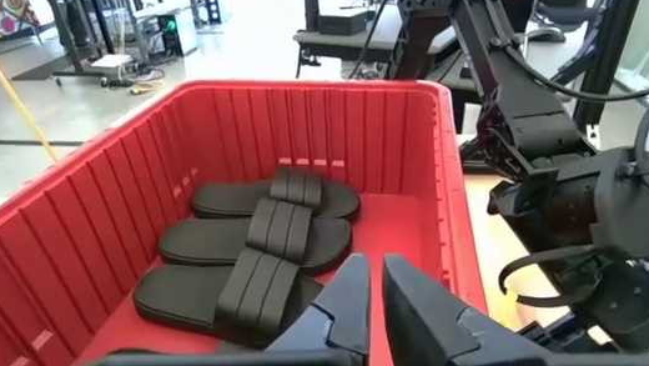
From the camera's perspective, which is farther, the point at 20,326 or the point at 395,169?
the point at 395,169

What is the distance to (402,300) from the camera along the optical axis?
0.083 metres

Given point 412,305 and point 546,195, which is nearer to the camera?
point 412,305

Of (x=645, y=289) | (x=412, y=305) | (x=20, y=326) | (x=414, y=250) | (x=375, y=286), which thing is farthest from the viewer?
(x=414, y=250)

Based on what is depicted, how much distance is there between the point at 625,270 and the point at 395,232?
0.338m

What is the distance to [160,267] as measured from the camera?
0.541 metres

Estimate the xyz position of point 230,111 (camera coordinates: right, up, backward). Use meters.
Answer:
(-0.157, 0.119, -0.687)

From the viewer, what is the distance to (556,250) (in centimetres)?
32.4

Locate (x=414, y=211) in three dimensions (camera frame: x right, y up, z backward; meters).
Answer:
(0.151, -0.048, -0.668)

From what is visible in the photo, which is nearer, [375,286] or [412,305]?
[412,305]

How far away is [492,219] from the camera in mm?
657

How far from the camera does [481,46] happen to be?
1.320ft

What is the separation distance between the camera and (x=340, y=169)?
716 mm

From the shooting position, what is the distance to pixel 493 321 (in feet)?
0.216

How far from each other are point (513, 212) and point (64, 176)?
46.4 centimetres

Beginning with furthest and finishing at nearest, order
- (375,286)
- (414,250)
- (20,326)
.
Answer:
(414,250), (20,326), (375,286)

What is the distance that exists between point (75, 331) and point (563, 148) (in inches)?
21.29

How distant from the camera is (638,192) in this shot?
0.270 m

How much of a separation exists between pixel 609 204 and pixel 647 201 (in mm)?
30

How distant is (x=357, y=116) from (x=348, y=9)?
733 millimetres

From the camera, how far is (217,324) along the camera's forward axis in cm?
45.4

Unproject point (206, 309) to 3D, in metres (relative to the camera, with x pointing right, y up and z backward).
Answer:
(-0.139, -0.149, -0.477)

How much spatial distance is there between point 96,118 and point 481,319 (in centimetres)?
390.0
